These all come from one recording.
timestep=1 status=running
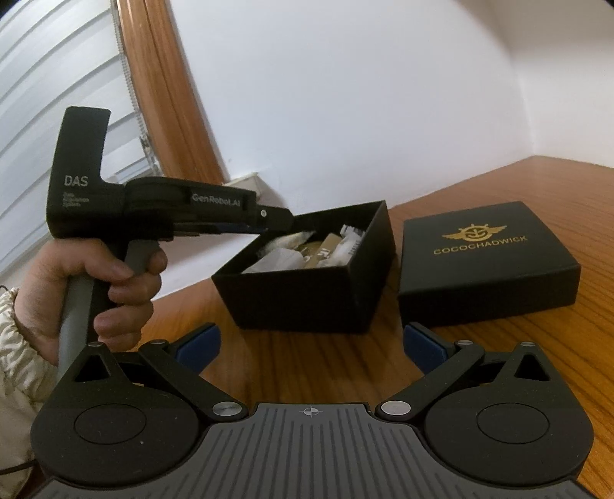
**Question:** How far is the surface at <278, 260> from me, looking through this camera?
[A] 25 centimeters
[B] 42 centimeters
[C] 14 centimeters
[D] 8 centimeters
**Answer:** A

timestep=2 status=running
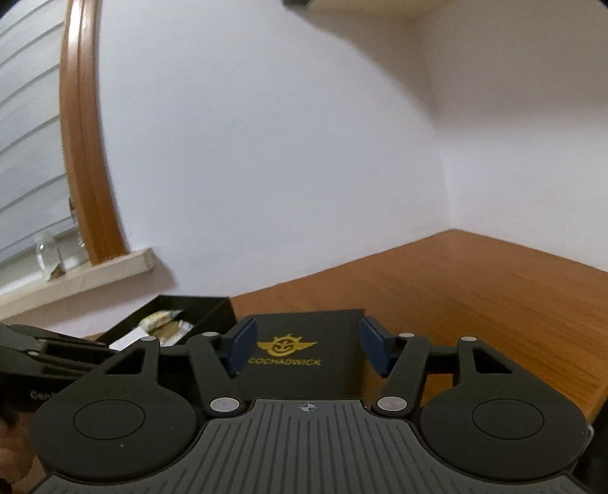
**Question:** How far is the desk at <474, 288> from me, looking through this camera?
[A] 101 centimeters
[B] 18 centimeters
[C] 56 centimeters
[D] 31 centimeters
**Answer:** D

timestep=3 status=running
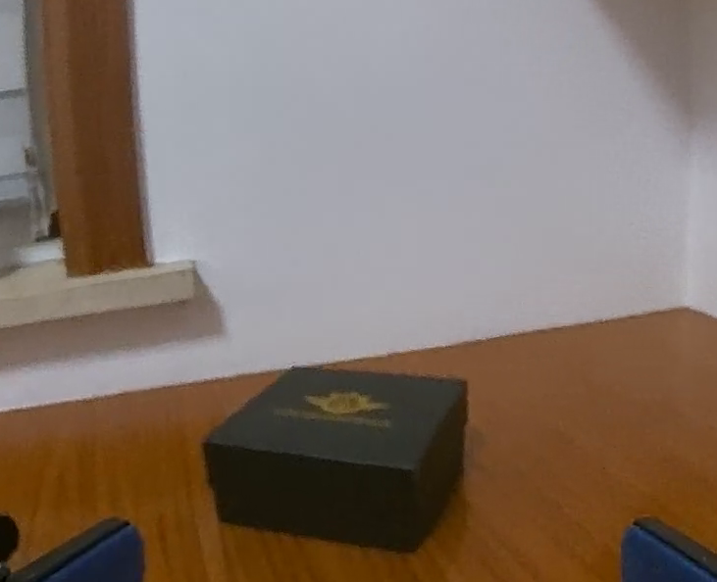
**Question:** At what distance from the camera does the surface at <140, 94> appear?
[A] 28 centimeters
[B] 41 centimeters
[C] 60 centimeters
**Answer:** C

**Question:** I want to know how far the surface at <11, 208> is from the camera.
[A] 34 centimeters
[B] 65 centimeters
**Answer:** B

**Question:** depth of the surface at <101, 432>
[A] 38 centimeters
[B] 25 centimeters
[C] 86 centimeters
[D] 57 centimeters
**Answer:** D

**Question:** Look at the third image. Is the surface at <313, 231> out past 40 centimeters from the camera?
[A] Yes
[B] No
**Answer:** A

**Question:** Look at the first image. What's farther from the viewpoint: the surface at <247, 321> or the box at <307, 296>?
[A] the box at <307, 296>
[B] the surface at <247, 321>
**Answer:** B

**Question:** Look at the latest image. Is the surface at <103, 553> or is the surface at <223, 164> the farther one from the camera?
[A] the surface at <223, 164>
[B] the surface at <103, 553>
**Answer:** A

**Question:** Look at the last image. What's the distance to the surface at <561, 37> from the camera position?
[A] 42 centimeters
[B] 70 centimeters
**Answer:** B

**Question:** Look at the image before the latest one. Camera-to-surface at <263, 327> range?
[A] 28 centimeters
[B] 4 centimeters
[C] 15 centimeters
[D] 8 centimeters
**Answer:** A

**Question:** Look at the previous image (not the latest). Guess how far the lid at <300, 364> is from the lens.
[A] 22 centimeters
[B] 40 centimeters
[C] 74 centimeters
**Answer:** A

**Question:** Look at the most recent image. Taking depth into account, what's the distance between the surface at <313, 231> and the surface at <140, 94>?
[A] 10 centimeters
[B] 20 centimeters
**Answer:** B

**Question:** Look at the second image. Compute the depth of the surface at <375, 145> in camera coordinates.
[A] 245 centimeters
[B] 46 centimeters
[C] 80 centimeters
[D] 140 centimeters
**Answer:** B

